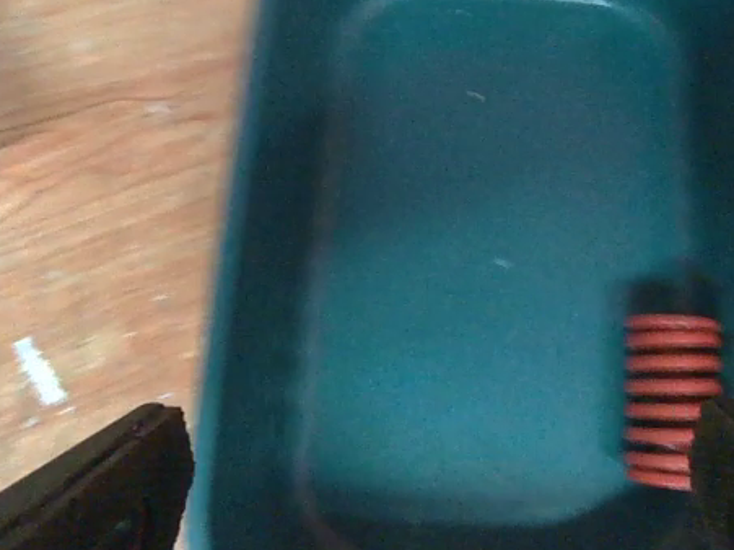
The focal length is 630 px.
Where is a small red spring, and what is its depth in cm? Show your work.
Position in the image: (674, 363)
Endpoints: (670, 488), (675, 314)
Apparent size = √((675 − 670)² + (488 − 314)²) = 174 px
Physical size ≈ 5.2 cm
Depth = focal length × physical size ÷ apparent size = 630 × 5.2 ÷ 174 = 18.8 cm
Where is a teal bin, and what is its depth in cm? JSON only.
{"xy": [529, 95], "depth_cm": 24.5}
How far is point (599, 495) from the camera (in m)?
0.215
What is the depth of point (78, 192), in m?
0.237
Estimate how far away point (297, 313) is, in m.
0.220
